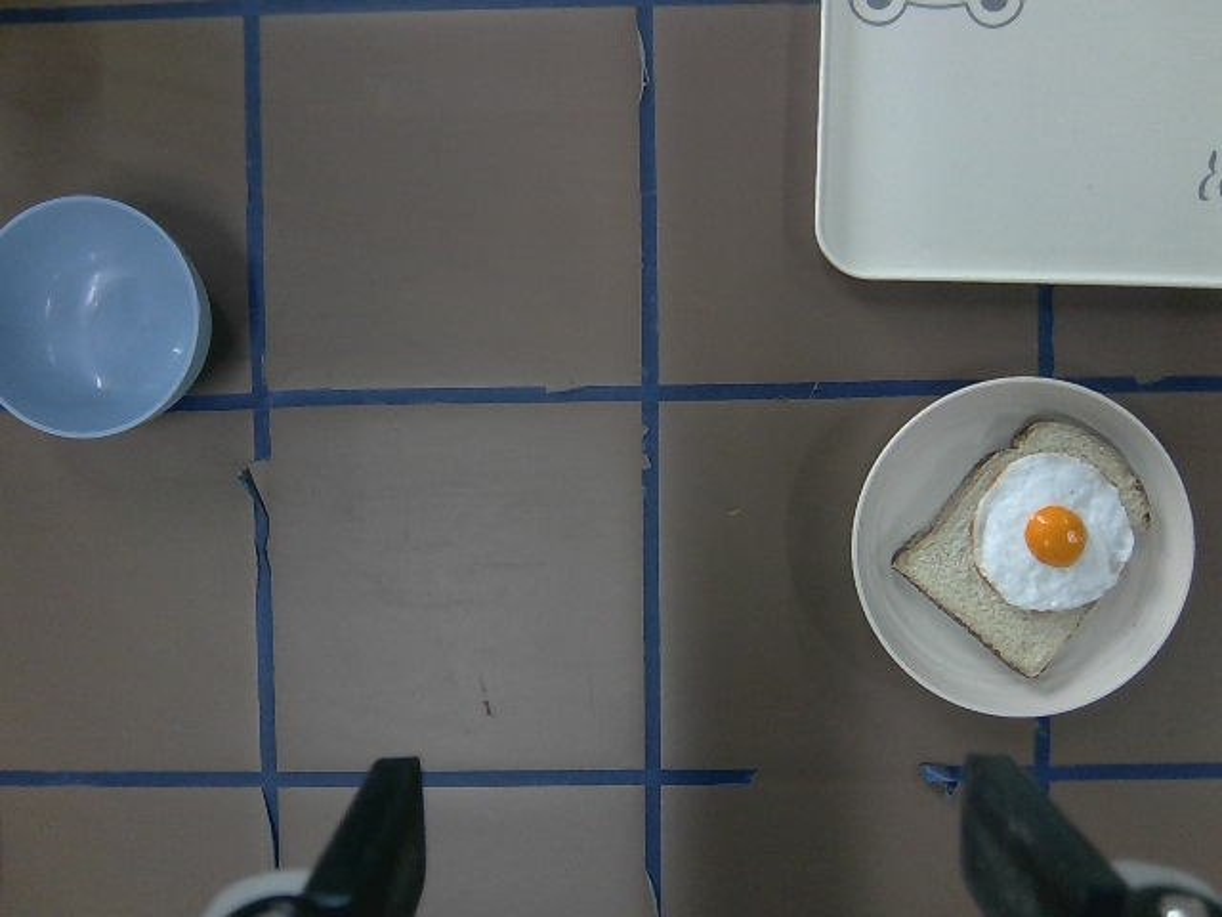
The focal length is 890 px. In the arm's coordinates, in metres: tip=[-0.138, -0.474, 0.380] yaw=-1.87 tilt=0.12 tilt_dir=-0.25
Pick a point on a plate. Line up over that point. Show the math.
Plate: pixel (974, 421)
Spot straight below the gripper: (647, 562)
Error right in the picture: about 0.197 m
Error up in the picture: about 0.082 m
Picture right, in the arm's axes = (cos(yaw), sin(yaw)) = (cos(-1.87), sin(-1.87)) = (-0.295, -0.956)
Picture up, in the arm's axes = (-sin(yaw), cos(yaw)) = (0.956, -0.295)
Move = error right * picture right + error up * picture up = 0.197 * (-0.295, -0.956) + 0.082 * (0.956, -0.295) = (0.020, -0.213) m
Goal = tip + move = (-0.138, -0.474) + (0.020, -0.213) = (-0.118, -0.687) m
Length of the move = sqrt(0.020^2 + (-0.213)^2) = 0.214 m
Already lined up (within 0.02 m)? 0.214 >= 0.02, so no
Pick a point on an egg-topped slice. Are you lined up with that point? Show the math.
Egg-topped slice: pixel (1051, 526)
Spot straight below the gripper: (647, 562)
Error right in the picture: about 0.232 m
Error up in the picture: about 0.019 m
Picture right, in the arm's axes = (cos(yaw), sin(yaw)) = (cos(-1.87), sin(-1.87)) = (-0.295, -0.956)
Picture up, in the arm's axes = (-sin(yaw), cos(yaw)) = (0.956, -0.295)
Move = error right * picture right + error up * picture up = 0.232 * (-0.295, -0.956) + 0.019 * (0.956, -0.295) = (-0.050, -0.227) m
Goal = tip + move = (-0.138, -0.474) + (-0.050, -0.227) = (-0.188, -0.701) m
Length of the move = sqrt((-0.050)^2 + (-0.227)^2) = 0.232 m
Lined up (within 0.02 m)? 0.232 >= 0.02, so no
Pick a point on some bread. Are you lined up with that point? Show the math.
Bread: pixel (936, 562)
Spot straight below the gripper: (647, 562)
Error right in the picture: about 0.170 m
Error up in the picture: about -0.001 m
Picture right, in the arm's axes = (cos(yaw), sin(yaw)) = (cos(-1.87), sin(-1.87)) = (-0.295, -0.956)
Picture up, in the arm's axes = (-sin(yaw), cos(yaw)) = (0.956, -0.295)
Move = error right * picture right + error up * picture up = 0.170 * (-0.295, -0.956) + (-0.001) * (0.956, -0.295) = (-0.051, -0.162) m
Goal = tip + move = (-0.138, -0.474) + (-0.051, -0.162) = (-0.189, -0.636) m
Length of the move = sqrt((-0.051)^2 + (-0.162)^2) = 0.170 m
Lined up (within 0.02 m)? 0.170 >= 0.02, so no
